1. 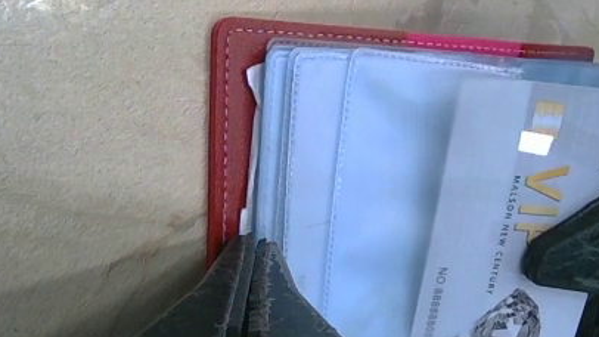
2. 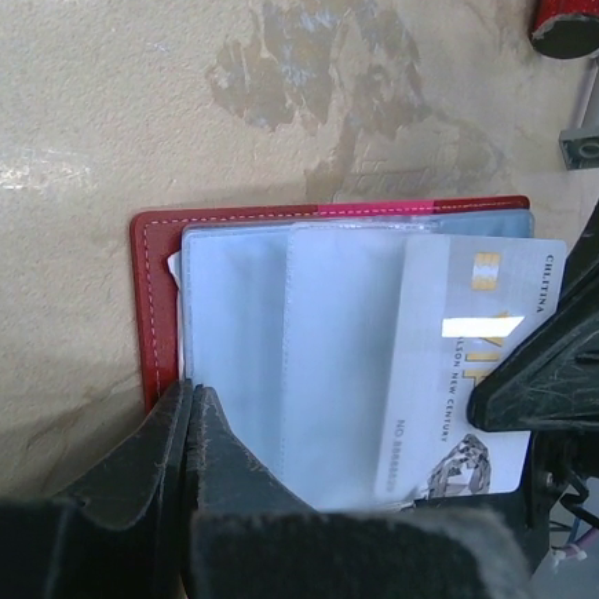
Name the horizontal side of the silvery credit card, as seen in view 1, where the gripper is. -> left
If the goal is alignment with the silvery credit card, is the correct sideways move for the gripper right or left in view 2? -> right
